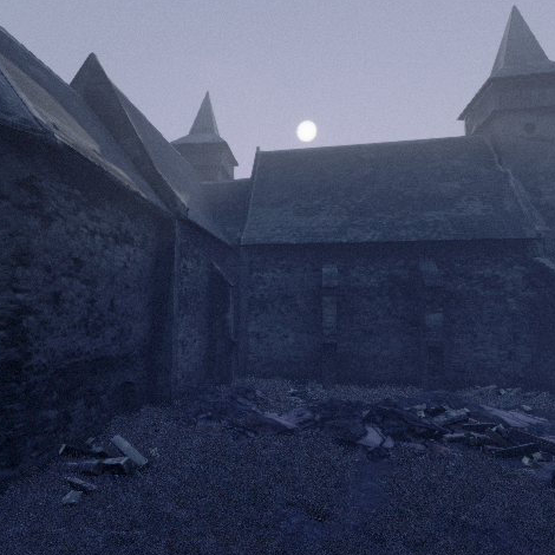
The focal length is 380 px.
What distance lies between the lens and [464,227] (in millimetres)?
18082

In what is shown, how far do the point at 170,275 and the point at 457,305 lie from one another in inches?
501

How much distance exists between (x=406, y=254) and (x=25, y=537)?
1694 centimetres

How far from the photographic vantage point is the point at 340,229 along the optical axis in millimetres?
18825

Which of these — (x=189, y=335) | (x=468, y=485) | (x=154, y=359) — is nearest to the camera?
(x=468, y=485)

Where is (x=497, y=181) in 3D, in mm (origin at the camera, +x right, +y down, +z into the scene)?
(10652, -4722, 19810)

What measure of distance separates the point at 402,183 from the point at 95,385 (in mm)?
17492

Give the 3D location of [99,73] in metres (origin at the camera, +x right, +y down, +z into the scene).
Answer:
(-6.99, -7.99, 14.11)

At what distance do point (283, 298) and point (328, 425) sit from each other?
812 cm

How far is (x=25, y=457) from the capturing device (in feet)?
22.9

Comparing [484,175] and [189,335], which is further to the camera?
[484,175]

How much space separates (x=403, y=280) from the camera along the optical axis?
18175mm

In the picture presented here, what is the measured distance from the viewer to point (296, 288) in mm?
18711

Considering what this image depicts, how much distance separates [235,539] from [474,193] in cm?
1900

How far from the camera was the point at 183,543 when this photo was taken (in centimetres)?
541

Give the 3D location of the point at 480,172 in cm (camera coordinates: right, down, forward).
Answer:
(1007, -527, 2028)

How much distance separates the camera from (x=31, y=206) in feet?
23.5

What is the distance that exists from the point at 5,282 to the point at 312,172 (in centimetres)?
1765

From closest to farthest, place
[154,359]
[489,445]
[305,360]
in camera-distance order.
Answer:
[489,445]
[154,359]
[305,360]

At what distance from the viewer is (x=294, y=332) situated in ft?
60.9

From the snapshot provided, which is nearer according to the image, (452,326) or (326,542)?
(326,542)

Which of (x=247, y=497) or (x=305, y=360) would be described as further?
(x=305, y=360)

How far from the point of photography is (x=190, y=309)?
14.6 m
